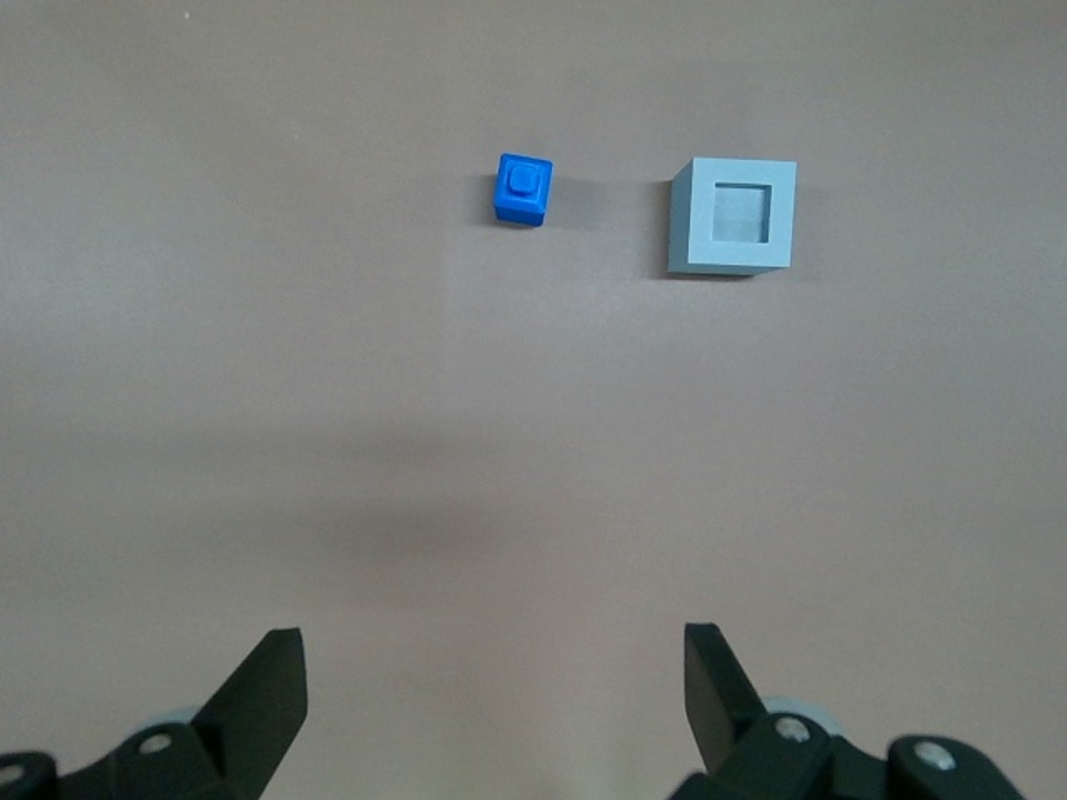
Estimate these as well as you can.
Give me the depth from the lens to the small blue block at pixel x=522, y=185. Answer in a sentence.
Measured from the camera, the small blue block at pixel x=522, y=185 is 55.6 centimeters away.

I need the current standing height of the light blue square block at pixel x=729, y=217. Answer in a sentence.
In this pose, the height of the light blue square block at pixel x=729, y=217 is 7.5 centimeters.

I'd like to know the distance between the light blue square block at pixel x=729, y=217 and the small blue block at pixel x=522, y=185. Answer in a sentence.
As the crow flies, the light blue square block at pixel x=729, y=217 to the small blue block at pixel x=522, y=185 is 18.4 centimeters.

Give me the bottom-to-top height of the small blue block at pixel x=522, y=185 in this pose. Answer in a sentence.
The small blue block at pixel x=522, y=185 stands 6.6 centimeters high.

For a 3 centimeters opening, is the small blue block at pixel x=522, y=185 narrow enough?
no

